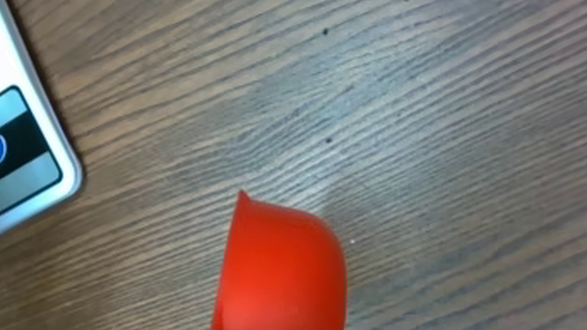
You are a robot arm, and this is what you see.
depth from camera for point (503, 118)
Give it in centimeters.
Answer:
about 26.1 centimeters
Say the depth of point (476, 168). Give it in centimeters.
Answer:
about 26.2 centimeters
i need the depth for point (527, 100)
Give it in centimeters.
Answer:
about 26.0 centimeters
Give the depth of point (112, 53) relative to the camera. Give it in centimeters.
Answer:
about 29.0 centimeters
